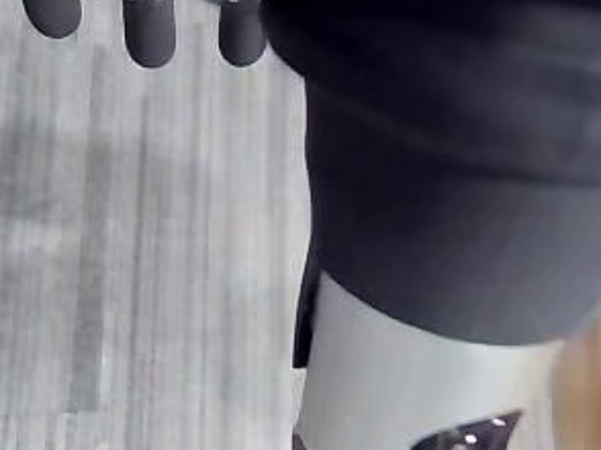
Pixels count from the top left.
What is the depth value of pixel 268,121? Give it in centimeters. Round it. Roughly 83 centimeters from the viewpoint.
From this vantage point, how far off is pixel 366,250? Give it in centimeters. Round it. Approximately 7 centimeters.
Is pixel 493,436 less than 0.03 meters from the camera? No.
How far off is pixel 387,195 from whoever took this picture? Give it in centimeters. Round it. Looks like 7 centimeters.
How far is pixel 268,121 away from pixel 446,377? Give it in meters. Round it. I get 0.77 meters.
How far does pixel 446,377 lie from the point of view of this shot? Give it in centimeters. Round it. Depth: 8 centimeters.
